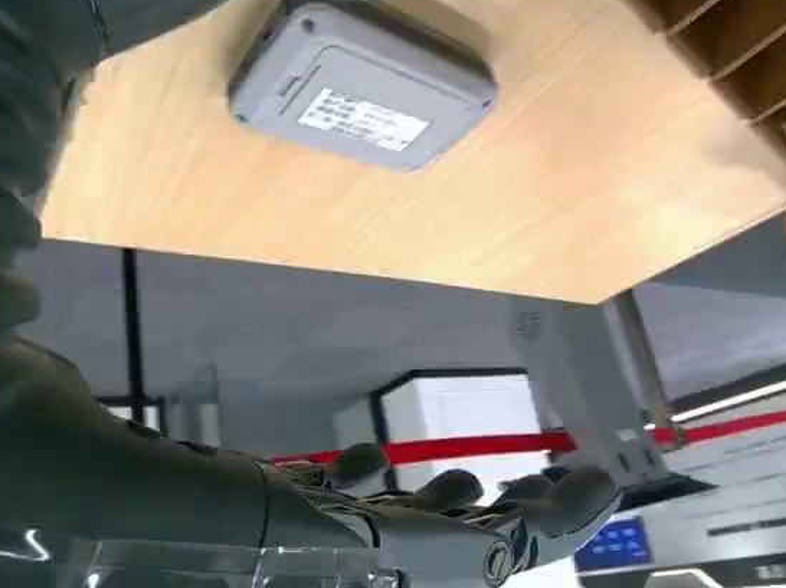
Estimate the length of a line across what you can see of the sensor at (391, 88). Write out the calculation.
Physical size ≈ 12.3 cm
Opposite edges: (250, 48), (486, 115)
Size in pixels = √((486 − 250)² + (115 − 48)²) = 245 px
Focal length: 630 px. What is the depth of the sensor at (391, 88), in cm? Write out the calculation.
Distance from the camera = focal length × physical size ÷ size in pixels = 630 × 12.3 ÷ 245 = 31.6 cm
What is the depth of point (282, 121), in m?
0.307
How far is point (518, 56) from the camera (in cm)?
33.8
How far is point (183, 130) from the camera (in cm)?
32.9
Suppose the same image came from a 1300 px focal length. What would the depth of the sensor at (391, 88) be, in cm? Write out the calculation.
Distance from the camera = focal length × physical size ÷ size in pixels = 1300 × 12.3 ÷ 245 = 65.3 cm
